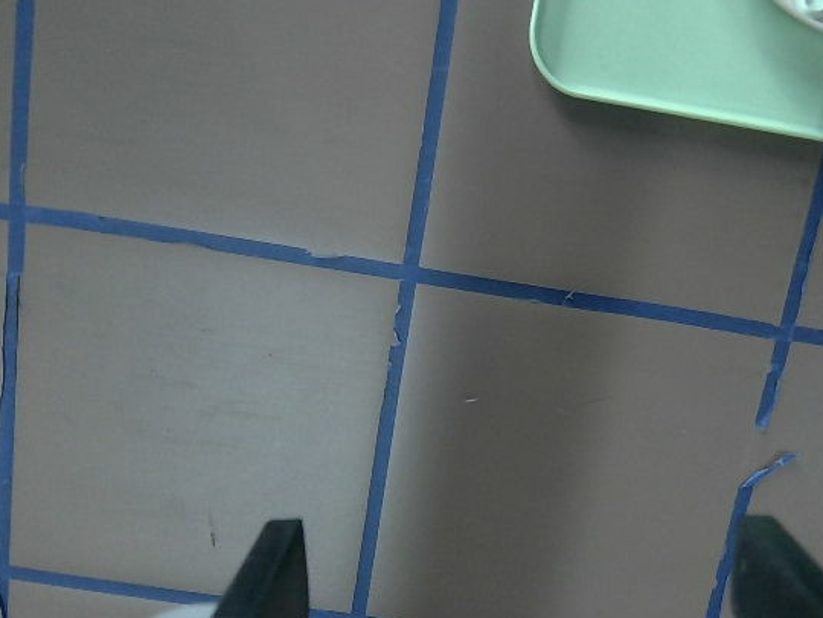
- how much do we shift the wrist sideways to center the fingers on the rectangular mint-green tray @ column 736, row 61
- Right 13.8 cm.
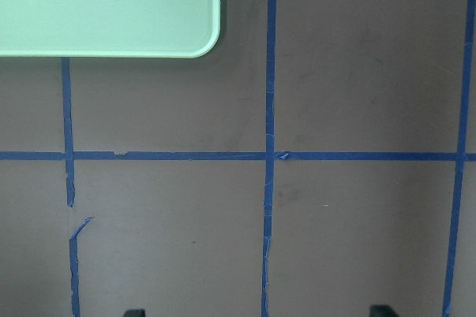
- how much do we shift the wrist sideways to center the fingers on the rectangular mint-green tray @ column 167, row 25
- Left 8.4 cm.
